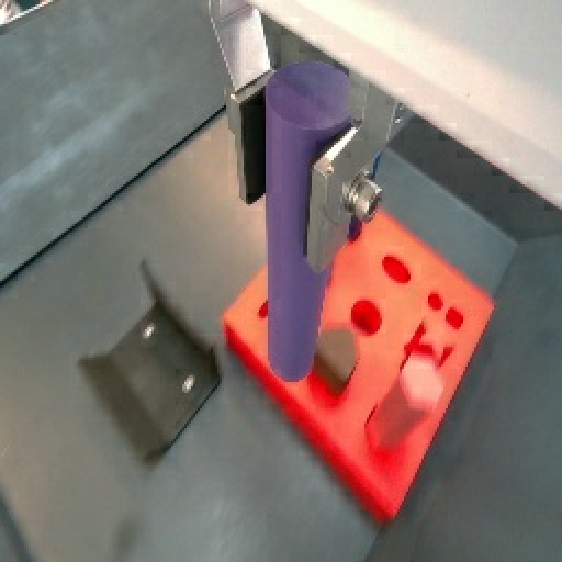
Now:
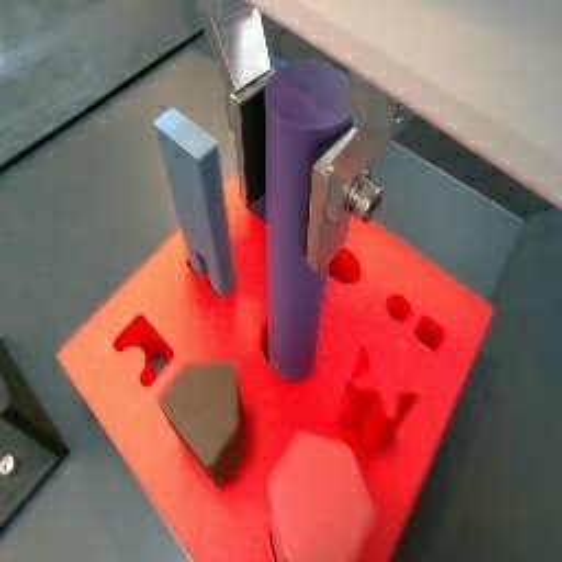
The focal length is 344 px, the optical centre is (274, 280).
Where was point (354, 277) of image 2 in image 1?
[404, 278]
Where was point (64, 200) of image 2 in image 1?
[186, 206]
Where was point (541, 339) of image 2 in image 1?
[524, 325]
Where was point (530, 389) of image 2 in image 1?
[515, 354]
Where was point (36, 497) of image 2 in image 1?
[205, 405]
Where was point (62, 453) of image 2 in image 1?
[219, 379]
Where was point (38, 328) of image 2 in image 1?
[184, 299]
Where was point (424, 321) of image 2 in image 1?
[451, 309]
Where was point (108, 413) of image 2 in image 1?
[262, 354]
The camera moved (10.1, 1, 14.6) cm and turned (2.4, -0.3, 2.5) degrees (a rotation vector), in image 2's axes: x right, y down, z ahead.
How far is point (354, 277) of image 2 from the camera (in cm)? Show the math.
In image 1: (404, 278)
Lens distortion: small
Without the rotation = (404, 278) rotated by (-2.4, 0.3, -2.5) degrees = (406, 287)
Disparity in x = 406 - 354 = 52 px
Pixels from centre = 406 - 274 = 132 px
Depth = (focal length * move right - pixels from centre * move ahead) / disparity = (344 * 10.1 - 132 * 14.6) / 52 = (3474.4 - 1927.2) / 52 = 1547.2 / 52 = 29.8 cm
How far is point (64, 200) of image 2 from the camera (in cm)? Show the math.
In image 1: (186, 206)
Lens distortion: small, but non-square pixels can throw off triangulation
Depth ~ 38.4 cm
